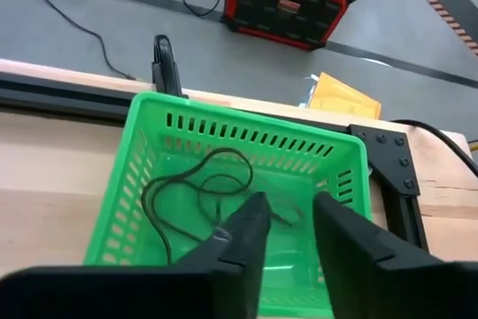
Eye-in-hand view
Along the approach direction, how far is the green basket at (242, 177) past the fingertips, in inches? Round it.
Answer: 4 inches.
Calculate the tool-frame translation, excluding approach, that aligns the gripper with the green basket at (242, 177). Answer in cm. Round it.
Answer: Left by 3 centimeters and down by 4 centimeters.
